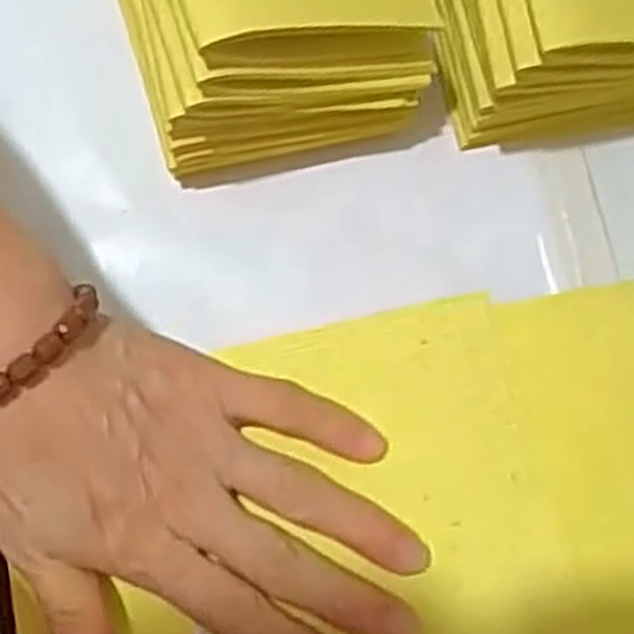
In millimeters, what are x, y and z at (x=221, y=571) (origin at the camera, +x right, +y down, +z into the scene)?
(-30, 77, 306)

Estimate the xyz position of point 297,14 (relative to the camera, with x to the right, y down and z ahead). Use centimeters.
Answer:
(-0.8, -11.5, 37.5)

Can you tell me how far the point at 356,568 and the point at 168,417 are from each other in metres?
0.074

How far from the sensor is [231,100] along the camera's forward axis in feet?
1.322

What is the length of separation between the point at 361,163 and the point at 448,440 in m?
0.198

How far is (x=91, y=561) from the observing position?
297 mm

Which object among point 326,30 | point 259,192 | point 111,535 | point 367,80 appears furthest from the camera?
point 259,192

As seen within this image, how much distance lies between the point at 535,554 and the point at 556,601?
0.015 metres

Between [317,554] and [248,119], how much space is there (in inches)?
7.76

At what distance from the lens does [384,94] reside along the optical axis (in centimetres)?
44.0

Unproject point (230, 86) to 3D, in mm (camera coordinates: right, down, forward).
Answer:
(-35, -92, 393)

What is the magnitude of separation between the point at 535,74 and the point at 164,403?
0.725 ft

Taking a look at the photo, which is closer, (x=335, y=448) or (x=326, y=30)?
(x=335, y=448)

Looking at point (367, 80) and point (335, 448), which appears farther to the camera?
point (367, 80)

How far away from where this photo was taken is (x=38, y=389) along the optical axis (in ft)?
0.934

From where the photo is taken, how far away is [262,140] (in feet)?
1.481

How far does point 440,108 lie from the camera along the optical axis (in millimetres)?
478

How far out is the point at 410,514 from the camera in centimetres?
32.7

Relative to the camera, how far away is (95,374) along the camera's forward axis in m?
0.296

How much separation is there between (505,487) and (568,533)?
0.023m

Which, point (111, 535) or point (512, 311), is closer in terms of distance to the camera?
point (111, 535)

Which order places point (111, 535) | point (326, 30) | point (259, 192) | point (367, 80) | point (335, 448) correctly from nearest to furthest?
1. point (111, 535)
2. point (335, 448)
3. point (326, 30)
4. point (367, 80)
5. point (259, 192)

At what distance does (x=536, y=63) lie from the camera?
409 mm
